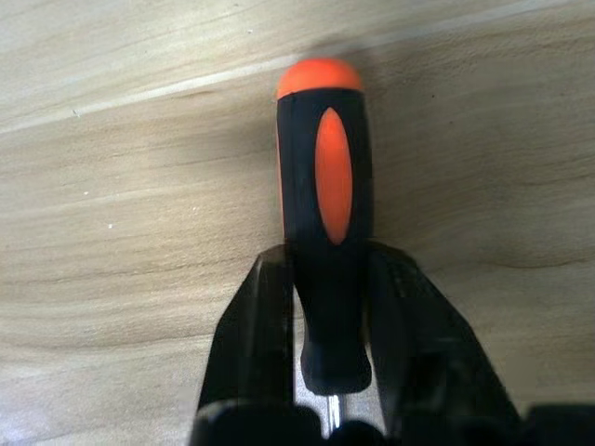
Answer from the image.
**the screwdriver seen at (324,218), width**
Approx. 0.020 metres.

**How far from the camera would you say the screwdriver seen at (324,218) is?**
Approx. 0.090 metres.

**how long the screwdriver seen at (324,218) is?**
Approx. 0.089 metres.

